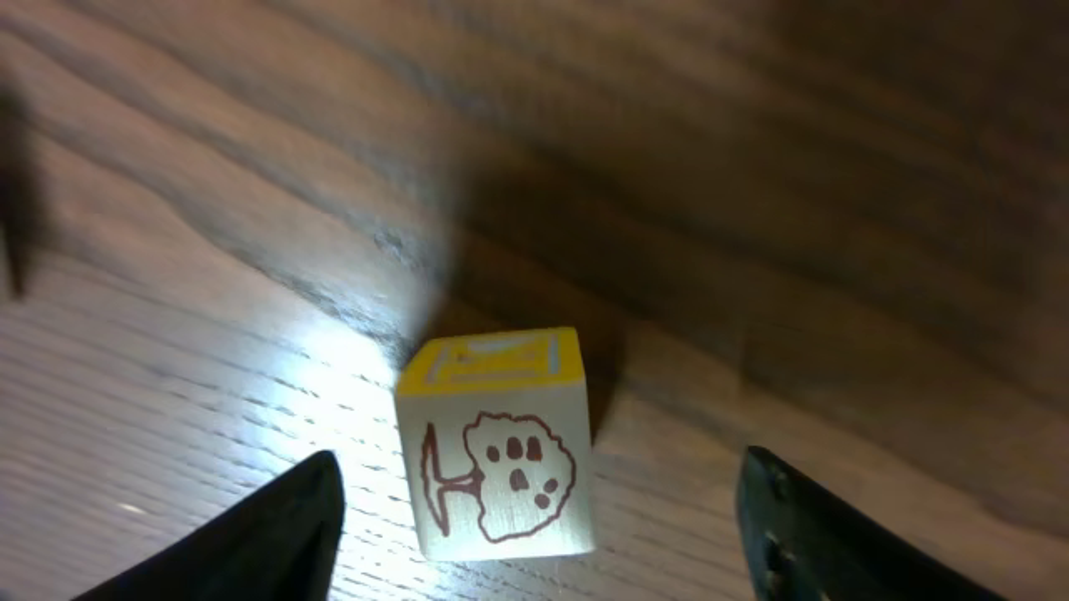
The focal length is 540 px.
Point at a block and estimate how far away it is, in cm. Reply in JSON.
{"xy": [491, 389], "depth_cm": 8.5}
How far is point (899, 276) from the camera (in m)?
0.108
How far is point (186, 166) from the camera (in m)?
0.106
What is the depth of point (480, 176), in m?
0.106
